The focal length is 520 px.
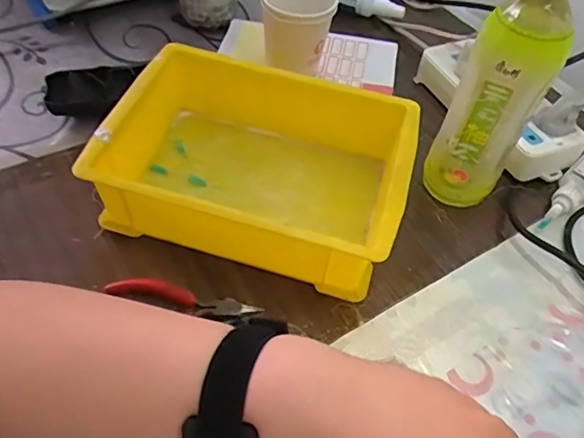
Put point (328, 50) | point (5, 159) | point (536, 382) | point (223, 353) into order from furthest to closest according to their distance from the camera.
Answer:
point (328, 50), point (5, 159), point (536, 382), point (223, 353)

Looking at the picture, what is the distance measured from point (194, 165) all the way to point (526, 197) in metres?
0.319

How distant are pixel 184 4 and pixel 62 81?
0.590ft

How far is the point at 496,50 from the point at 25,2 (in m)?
0.555

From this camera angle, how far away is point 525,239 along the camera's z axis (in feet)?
1.526

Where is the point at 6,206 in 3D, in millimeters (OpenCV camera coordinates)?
(-255, -11, 462)

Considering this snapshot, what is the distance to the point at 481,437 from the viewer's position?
0.787 feet

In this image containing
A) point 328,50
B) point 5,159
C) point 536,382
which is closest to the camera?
point 536,382

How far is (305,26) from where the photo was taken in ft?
1.610

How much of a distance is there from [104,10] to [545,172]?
52.4 centimetres

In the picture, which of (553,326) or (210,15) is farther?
(210,15)

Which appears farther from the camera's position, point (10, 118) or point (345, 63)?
point (345, 63)

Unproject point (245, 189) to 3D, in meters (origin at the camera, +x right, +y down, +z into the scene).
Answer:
(-0.043, -0.027, 0.479)

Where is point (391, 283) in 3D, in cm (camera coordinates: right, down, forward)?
(8.2, 5.3, 42.6)

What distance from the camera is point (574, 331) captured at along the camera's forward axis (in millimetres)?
412

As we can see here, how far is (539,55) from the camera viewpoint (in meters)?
0.360

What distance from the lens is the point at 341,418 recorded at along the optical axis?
0.741ft

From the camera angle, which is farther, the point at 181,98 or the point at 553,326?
the point at 181,98

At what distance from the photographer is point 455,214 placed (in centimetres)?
48.4

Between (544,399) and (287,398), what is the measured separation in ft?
0.799

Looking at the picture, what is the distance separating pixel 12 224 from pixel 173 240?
0.152 metres

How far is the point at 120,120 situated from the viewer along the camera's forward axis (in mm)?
409

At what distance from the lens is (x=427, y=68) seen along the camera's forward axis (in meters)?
0.585
